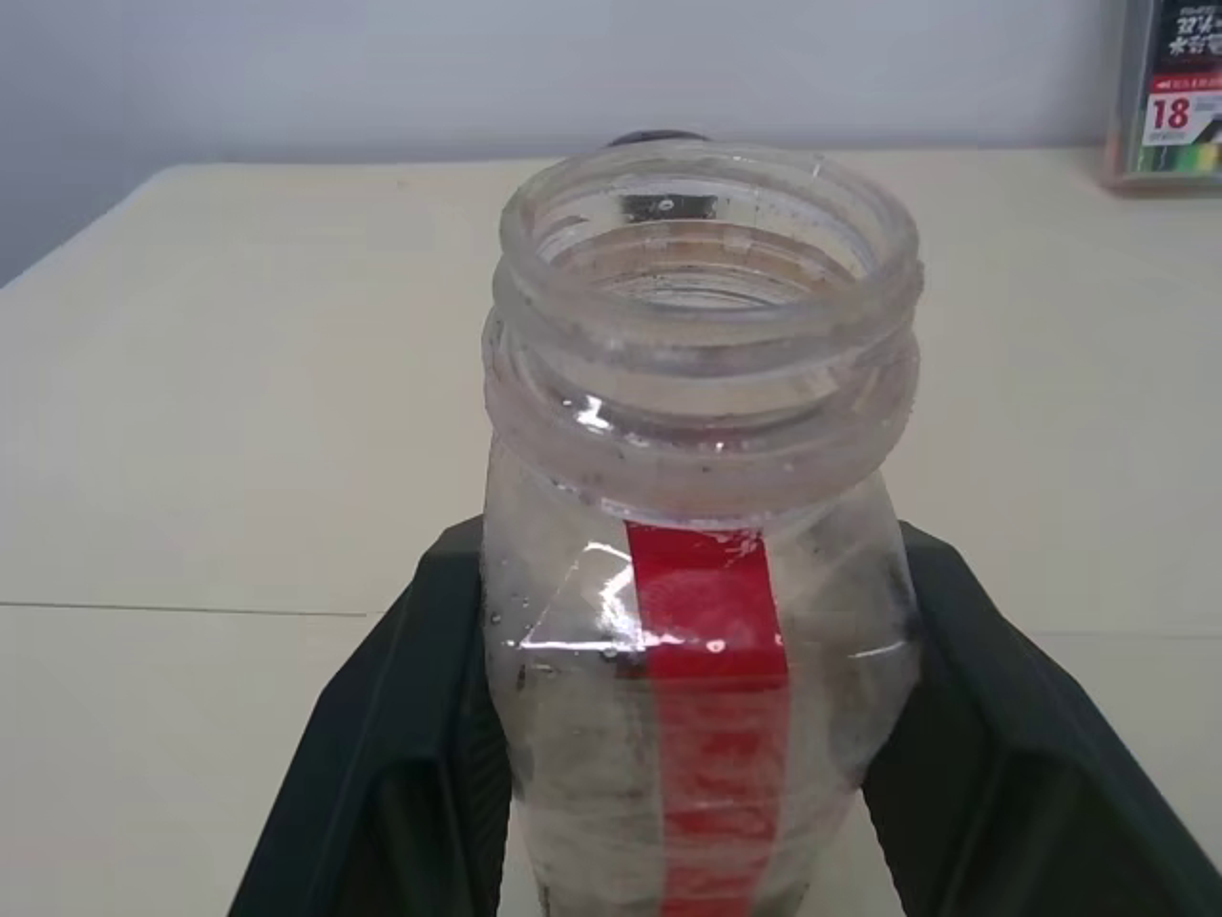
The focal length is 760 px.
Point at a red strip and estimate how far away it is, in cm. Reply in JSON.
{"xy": [715, 658], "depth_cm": 5.8}
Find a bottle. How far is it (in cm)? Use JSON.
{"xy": [634, 467], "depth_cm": 6.0}
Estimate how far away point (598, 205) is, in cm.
7.1
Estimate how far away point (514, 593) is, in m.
0.065
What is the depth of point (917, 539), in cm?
7.7
